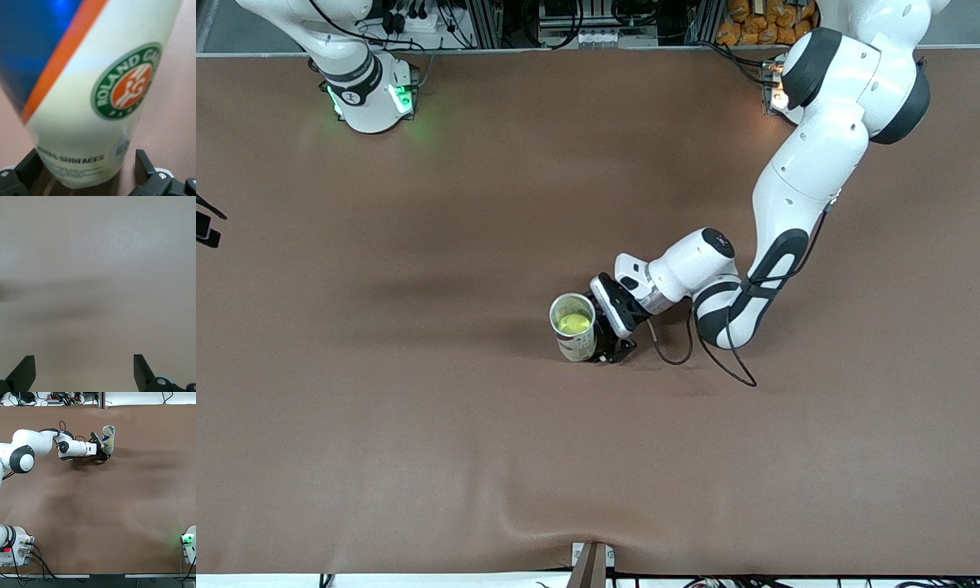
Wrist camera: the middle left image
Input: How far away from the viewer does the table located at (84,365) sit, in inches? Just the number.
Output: 25.1
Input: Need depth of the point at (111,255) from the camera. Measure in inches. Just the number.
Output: 21.3
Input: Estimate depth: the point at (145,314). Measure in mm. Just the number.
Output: 581
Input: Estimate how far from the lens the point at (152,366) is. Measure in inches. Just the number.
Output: 24.6
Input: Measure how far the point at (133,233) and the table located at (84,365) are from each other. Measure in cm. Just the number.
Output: 50.3
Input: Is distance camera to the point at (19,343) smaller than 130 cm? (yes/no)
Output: Yes
